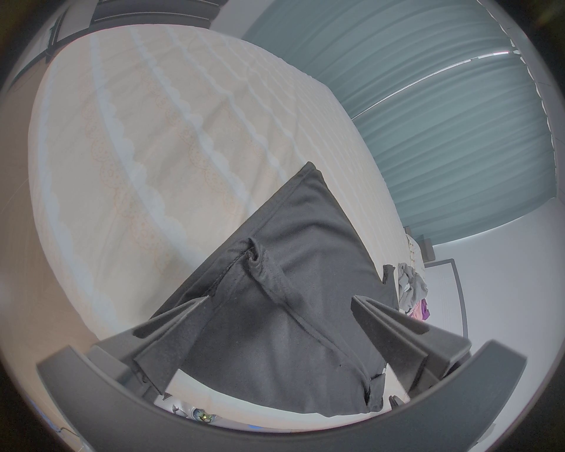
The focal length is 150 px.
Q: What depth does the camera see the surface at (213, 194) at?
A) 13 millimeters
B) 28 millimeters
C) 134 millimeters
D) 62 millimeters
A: C
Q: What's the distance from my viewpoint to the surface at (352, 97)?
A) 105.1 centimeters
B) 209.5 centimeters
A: A
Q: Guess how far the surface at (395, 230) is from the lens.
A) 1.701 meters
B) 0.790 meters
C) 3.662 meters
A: B
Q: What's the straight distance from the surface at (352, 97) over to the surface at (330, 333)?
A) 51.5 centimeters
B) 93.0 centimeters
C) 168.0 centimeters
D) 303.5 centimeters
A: C
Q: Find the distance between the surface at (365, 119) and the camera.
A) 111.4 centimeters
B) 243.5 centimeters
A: A
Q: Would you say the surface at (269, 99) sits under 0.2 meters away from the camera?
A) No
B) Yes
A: A
